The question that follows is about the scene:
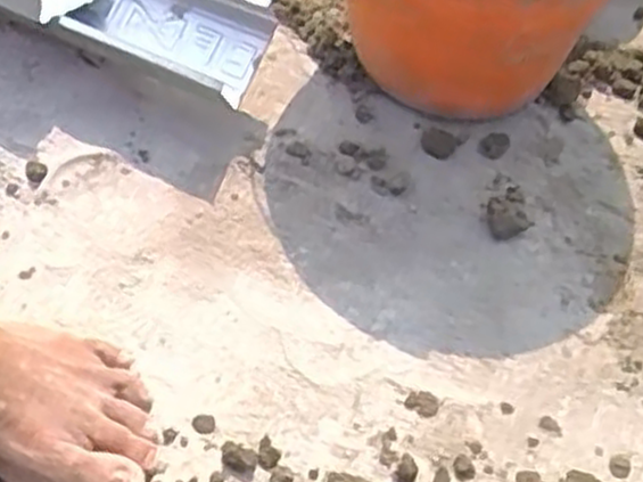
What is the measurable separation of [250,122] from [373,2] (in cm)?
12.5

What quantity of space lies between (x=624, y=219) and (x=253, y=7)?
0.299 metres

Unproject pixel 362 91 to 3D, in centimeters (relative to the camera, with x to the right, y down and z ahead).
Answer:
(3.1, -11.3, 66.8)

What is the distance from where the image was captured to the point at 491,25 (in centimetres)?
55.0

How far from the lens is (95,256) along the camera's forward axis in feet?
1.906

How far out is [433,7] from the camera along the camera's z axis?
54.9 centimetres

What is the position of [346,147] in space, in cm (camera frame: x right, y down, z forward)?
(1.8, -6.7, 63.7)

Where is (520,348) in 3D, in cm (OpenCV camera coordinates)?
(12.6, 6.7, 56.7)

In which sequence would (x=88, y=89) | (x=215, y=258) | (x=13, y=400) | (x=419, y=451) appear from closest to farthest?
(x=13, y=400)
(x=419, y=451)
(x=215, y=258)
(x=88, y=89)

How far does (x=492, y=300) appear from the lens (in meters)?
0.584

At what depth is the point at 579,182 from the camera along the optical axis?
0.638m

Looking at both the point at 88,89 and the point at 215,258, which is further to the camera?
the point at 88,89

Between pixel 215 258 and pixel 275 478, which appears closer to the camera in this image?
pixel 275 478

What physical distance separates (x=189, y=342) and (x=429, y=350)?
148mm

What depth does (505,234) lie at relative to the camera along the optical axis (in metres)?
0.606

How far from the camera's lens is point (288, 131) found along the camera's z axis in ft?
2.109

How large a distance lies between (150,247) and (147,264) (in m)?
0.013

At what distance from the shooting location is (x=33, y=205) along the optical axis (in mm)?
599

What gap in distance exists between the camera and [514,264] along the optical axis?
60.1 cm

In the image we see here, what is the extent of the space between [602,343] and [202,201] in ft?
0.911

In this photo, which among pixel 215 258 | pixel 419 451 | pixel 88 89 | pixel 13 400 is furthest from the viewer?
pixel 88 89

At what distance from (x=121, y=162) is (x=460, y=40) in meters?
0.248
